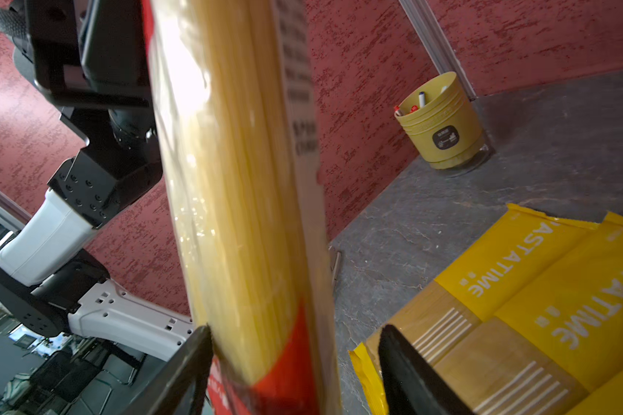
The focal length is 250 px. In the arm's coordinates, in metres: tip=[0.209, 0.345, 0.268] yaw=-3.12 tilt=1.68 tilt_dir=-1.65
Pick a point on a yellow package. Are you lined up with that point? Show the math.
Yellow package: at (579, 311)
Where the gripper would land if lowered straight down: (293, 342)
Error right in the picture ≈ 0.141 m
Error up in the picture ≈ 0.104 m
Picture right, in the arm's axes = (cos(yaw), sin(yaw)) = (cos(-3.12), sin(-3.12)) = (-1.000, -0.022)
Picture up, in the arm's axes = (-sin(yaw), cos(yaw)) = (0.022, -1.000)
Move = error right × picture right + error up × picture up = 0.141 × (-1.000, -0.022) + 0.104 × (0.022, -1.000) = (-0.139, -0.107) m
Goal = tip + move = (0.209, 0.345) + (-0.139, -0.107) = (0.070, 0.238) m
Length of the move = √((-0.139)² + (-0.107)²) = 0.175 m
Lined up (within 0.02 m)? 0.175 ≥ 0.02, so no
